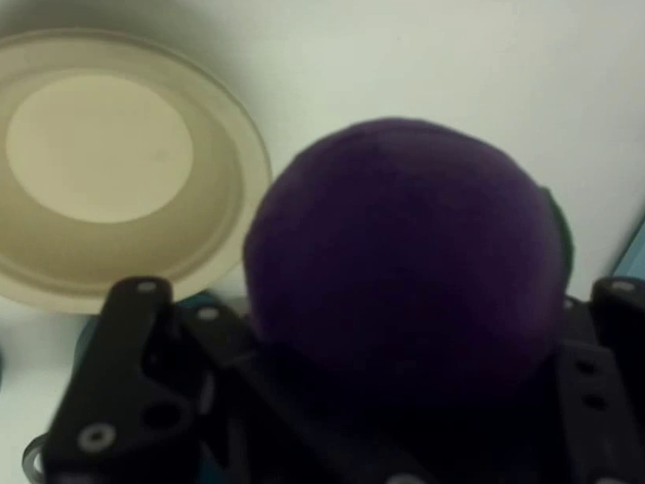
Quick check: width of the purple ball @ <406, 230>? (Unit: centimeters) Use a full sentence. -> Measured across, the purple ball @ <406, 230> comes to 5.5 centimeters.
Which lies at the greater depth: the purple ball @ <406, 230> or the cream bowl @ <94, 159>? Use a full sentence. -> Comparing how far the purple ball @ <406, 230> and the cream bowl @ <94, 159> are from the camera, the farther is the cream bowl.
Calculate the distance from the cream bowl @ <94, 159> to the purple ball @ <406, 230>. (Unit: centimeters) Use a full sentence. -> The purple ball @ <406, 230> lies at a distance from the cream bowl @ <94, 159> of about 22.3 centimeters.
